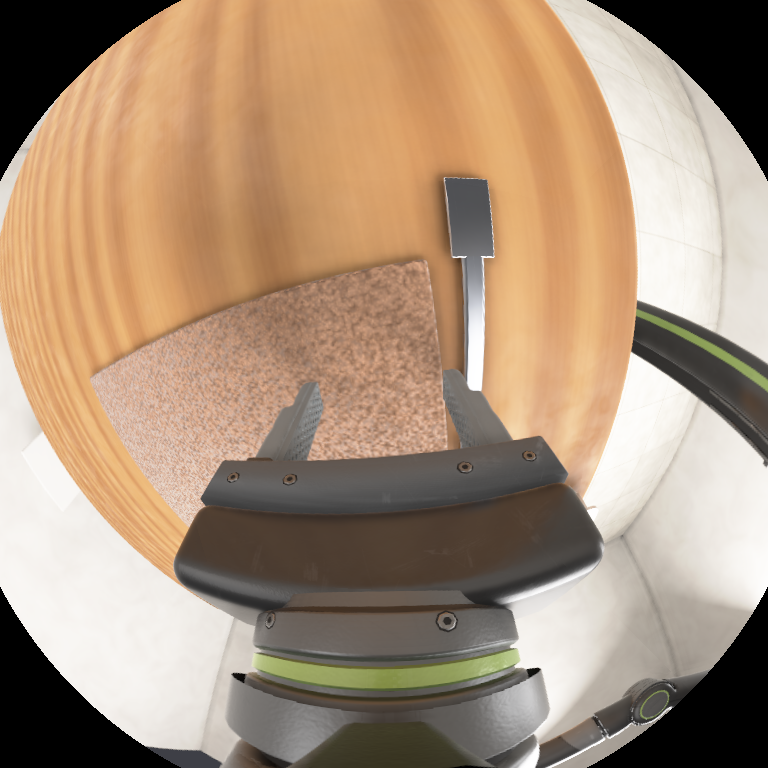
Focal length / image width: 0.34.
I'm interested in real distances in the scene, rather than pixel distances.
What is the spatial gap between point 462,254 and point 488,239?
0.78 inches

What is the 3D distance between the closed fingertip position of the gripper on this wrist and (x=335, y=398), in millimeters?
44

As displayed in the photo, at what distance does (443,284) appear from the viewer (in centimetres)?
15.6

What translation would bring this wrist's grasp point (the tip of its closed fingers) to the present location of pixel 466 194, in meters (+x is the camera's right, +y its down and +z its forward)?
(0.050, -0.116, -0.043)

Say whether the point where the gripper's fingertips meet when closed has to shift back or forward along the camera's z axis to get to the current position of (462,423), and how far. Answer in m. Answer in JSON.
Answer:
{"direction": "back", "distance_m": 0.044}

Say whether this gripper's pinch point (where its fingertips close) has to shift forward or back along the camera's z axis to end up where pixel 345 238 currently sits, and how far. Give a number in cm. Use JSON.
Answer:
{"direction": "back", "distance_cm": 1.9}

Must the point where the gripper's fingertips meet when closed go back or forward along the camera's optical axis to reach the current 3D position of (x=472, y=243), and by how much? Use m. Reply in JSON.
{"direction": "back", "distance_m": 0.029}

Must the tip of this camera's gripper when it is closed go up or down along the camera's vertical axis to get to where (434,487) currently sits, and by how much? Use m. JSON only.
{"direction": "down", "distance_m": 0.023}

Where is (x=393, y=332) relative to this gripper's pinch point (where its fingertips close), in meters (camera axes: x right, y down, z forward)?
(0.008, -0.037, 0.002)

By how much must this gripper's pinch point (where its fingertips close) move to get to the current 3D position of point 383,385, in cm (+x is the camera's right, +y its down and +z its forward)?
(0.1, -0.2, 2.0)

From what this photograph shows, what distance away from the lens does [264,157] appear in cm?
11.5

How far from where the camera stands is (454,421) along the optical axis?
0.443 ft

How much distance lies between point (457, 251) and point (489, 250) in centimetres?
2.1

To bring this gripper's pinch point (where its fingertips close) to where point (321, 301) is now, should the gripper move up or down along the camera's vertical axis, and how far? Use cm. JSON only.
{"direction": "up", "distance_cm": 5.6}

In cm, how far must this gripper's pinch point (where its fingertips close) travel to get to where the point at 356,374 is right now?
2.6

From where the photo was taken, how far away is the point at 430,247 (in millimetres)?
145

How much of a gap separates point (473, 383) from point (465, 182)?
0.134m

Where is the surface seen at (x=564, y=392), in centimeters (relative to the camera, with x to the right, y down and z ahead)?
(15.4, 0.7, 18.7)

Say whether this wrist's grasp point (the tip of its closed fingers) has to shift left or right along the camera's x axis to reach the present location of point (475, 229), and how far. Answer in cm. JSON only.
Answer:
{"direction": "right", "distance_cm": 5.6}

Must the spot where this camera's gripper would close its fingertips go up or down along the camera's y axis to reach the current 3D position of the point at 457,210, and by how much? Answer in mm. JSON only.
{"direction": "up", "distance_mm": 106}
